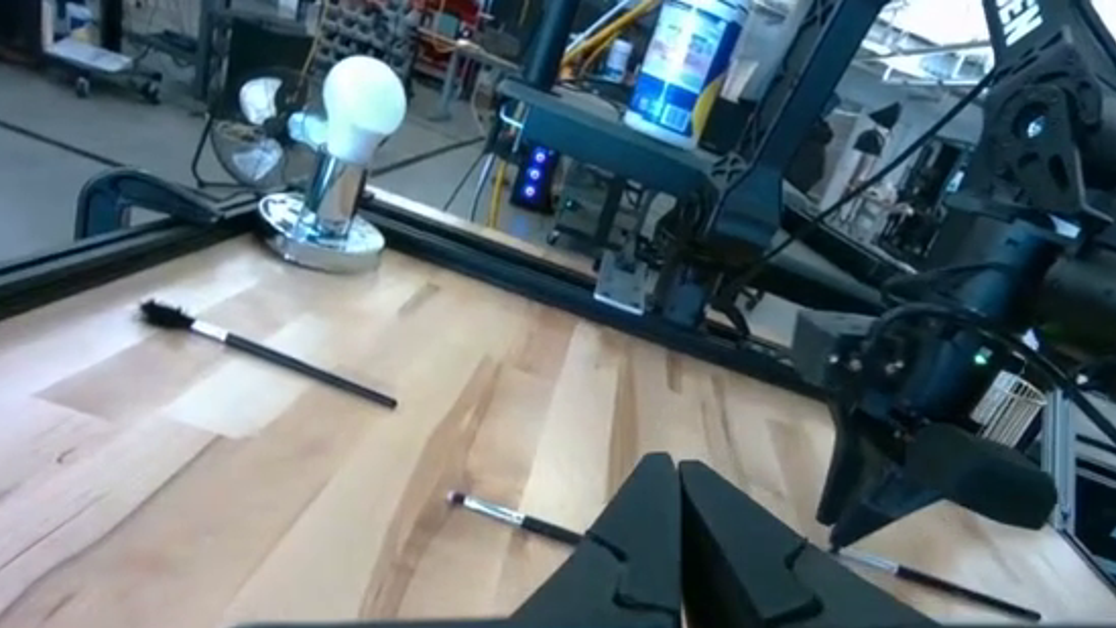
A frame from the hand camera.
If only the right half of the picture were kept, would the white bulb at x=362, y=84 be cropped out?
1. yes 2. no

1

Taking x to grow rightward, would the offset dx = x_centre - x_object for the white bulb be positive or negative?
1. positive 2. negative

1

